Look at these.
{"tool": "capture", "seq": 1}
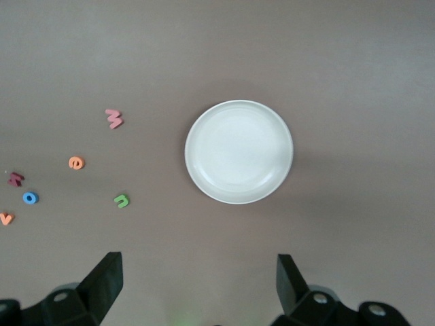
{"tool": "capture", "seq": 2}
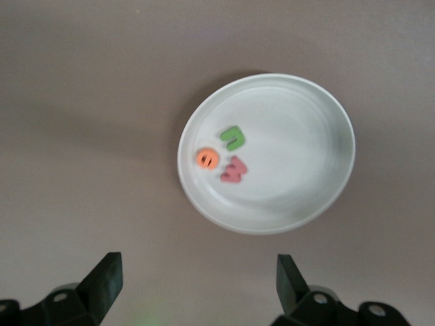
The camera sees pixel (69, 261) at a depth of 402 mm.
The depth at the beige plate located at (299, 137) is 302 mm.
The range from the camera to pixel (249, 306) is 441 mm.
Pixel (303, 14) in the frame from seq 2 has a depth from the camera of 253 mm.
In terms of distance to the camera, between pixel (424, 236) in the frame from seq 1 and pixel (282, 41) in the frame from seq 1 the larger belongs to pixel (424, 236) in the frame from seq 1.
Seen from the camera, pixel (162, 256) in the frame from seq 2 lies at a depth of 394 mm.
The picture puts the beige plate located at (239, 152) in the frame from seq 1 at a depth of 507 mm.
